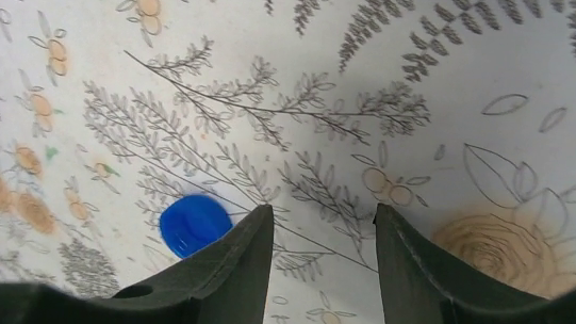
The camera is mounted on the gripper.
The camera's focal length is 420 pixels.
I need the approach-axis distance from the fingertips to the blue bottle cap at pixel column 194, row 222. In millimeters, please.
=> 17 mm
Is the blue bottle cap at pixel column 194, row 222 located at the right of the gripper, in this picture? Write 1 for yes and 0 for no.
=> 0
